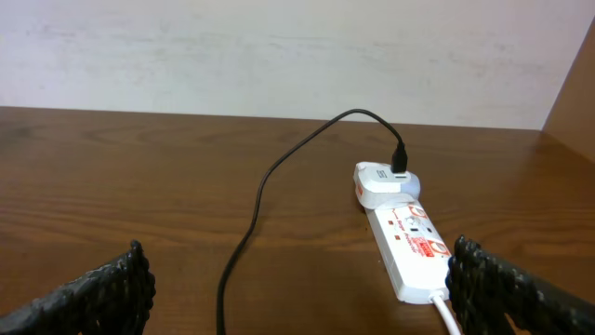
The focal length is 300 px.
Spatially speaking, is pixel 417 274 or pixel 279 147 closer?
pixel 417 274

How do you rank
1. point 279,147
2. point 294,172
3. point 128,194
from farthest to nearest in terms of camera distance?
point 279,147
point 294,172
point 128,194

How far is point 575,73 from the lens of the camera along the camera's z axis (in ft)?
1.858

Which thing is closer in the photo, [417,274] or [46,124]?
[417,274]

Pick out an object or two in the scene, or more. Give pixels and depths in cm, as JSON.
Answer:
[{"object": "socket", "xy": [415, 247], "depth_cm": 28.8}, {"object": "charger", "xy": [260, 194], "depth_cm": 38.4}, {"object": "pale wall", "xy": [278, 46], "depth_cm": 54.5}]

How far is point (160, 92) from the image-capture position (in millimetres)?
577

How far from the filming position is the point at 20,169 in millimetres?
416

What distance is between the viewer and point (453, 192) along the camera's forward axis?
16.43 inches

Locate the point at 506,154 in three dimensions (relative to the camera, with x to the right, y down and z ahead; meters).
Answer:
(0.370, -0.020, 0.523)

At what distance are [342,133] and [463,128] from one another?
0.261 metres

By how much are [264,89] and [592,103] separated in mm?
593

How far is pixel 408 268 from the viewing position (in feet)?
0.884

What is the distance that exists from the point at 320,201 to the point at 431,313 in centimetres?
17.4

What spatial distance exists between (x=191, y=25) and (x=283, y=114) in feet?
0.748

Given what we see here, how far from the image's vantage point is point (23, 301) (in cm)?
25.3

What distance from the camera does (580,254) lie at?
0.327 meters

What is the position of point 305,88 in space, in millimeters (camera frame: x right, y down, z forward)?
(21, -150, 586)

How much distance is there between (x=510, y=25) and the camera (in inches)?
21.06
